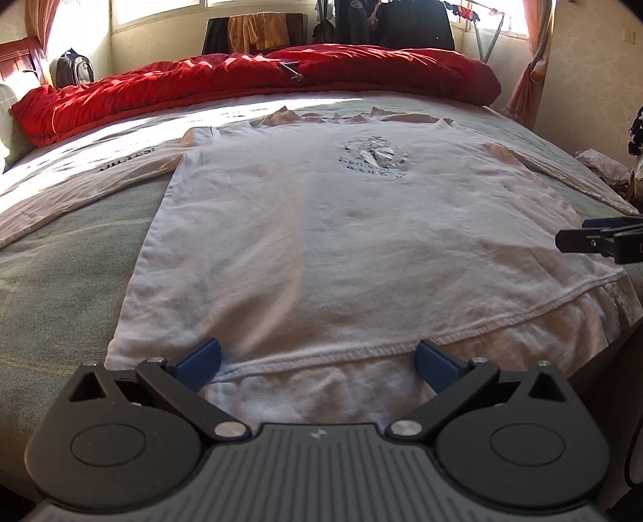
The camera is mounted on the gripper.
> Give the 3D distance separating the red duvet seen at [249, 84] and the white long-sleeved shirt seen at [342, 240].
Approximately 74.8 centimetres
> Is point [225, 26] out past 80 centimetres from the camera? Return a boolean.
True
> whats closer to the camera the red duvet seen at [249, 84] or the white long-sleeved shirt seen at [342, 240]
The white long-sleeved shirt
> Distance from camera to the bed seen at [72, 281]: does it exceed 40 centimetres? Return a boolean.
False
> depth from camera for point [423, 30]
Approximately 135.5 centimetres
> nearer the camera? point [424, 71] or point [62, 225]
Point [62, 225]
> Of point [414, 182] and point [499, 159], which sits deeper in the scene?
Point [499, 159]
